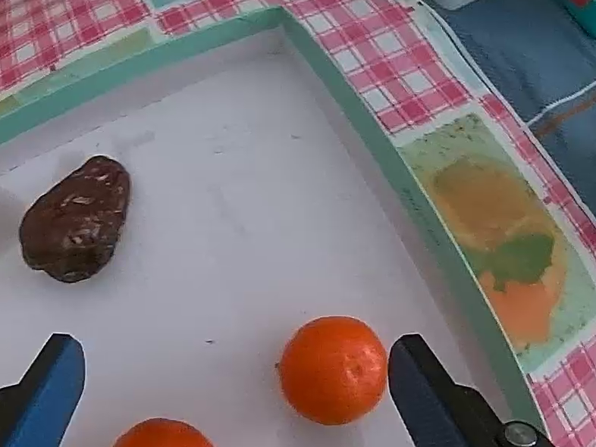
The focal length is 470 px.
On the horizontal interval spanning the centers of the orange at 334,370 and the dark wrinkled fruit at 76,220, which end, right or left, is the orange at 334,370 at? Right
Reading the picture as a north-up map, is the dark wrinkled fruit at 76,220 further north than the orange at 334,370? Yes
